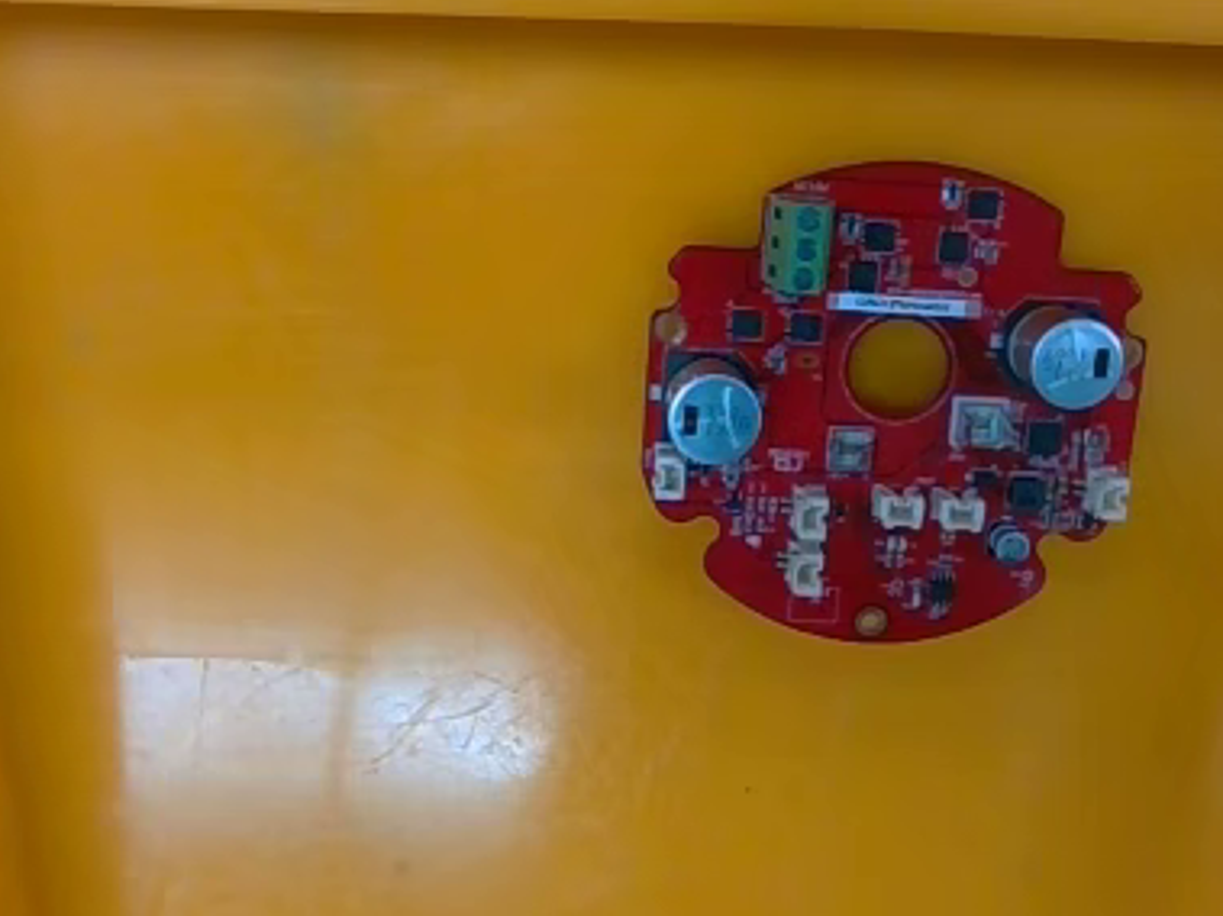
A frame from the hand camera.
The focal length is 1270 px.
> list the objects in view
circuit board, yellow-orange bin
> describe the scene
A single red circuit board lies on a glossy yellow-orange surface that looks like the inside of a bin. The board has a round hole, two large silver capacitors, a green terminal block and several small white connectors. Light reflects off the scuffed surface at the lower left.
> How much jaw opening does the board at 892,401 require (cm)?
9.0 cm
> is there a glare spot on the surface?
Yes, there's a bright reflection at the lower left.
